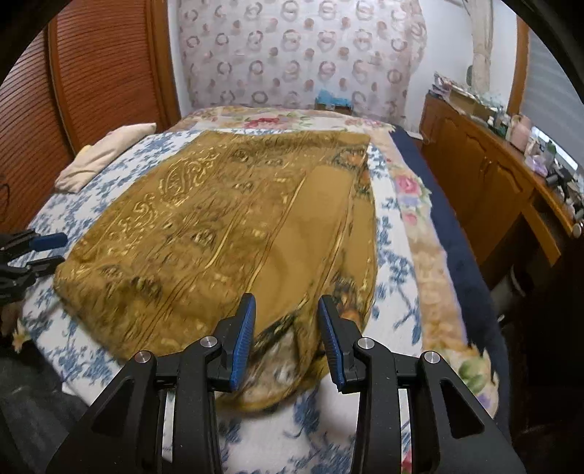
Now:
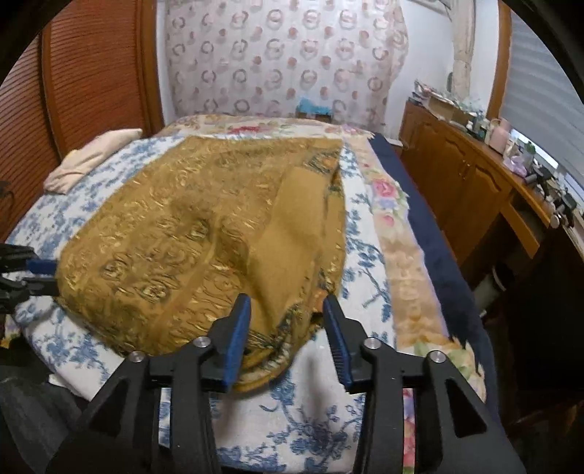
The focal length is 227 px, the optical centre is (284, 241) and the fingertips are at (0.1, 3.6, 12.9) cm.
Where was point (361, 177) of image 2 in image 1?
[389, 177]
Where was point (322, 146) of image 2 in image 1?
[347, 141]
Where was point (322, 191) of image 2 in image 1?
[346, 189]
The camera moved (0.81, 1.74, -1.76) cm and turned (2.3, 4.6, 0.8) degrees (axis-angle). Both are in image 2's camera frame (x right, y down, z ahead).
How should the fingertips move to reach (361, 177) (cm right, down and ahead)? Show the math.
In image 1: (389, 177)
Lens distortion: too large to triangulate
Estimated depth ≈ 30.8 cm
Right of the camera ≈ 11.3 cm
Down from the camera ≈ -9.4 cm
Offset = (right, down, depth) - fingertips = (11.3, -9.4, 30.8) - (0.1, 3.6, 12.9) = (11.2, -13.0, 17.9) cm
Between the fingers? no
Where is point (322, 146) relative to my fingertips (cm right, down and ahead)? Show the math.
In image 1: (347, 141)
Lens distortion: too large to triangulate
Estimated depth ≈ 31.4 cm
Right of the camera ≈ 5.6 cm
Down from the camera ≈ -14.3 cm
Offset = (right, down, depth) - fingertips = (5.6, -14.3, 31.4) - (0.1, 3.6, 12.9) = (5.5, -17.9, 18.5) cm
Between the fingers? no
